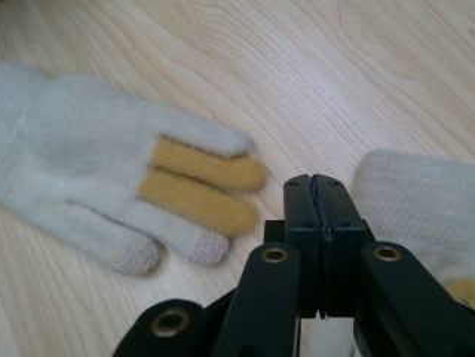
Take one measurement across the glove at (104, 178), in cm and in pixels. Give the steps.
Real size ≈ 9.2 cm
Edges: (79, 249), (134, 97)
Size in pixels = √((134 − 79)² + (249 − 97)²) = 162 px
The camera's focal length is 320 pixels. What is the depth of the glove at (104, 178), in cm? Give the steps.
Depth = focal length × real size / size in pixels = 320 × 9.2 / 162 = 18.2 cm
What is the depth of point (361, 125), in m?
0.199
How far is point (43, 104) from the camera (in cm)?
18.4
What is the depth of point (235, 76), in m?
0.214
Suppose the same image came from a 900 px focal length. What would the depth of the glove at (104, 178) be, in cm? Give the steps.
Depth = focal length × real size / size in pixels = 900 × 9.2 / 162 = 51.1 cm
